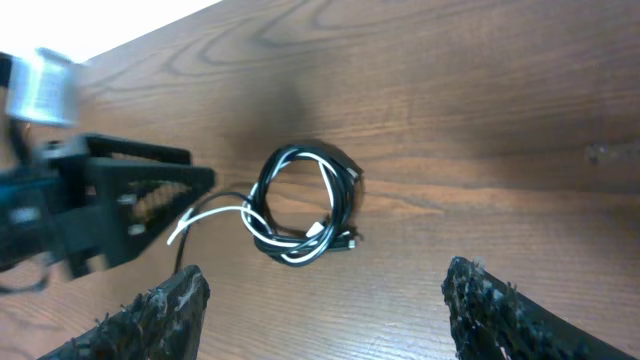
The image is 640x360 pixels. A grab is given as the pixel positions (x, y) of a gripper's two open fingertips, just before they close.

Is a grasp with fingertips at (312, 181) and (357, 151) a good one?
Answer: Yes

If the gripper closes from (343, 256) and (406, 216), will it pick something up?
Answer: No

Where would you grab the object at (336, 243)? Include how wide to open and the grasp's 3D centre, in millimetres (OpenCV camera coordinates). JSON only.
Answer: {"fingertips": [[292, 217], [338, 275]], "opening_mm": 77, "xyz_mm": [-3, 64, 312]}

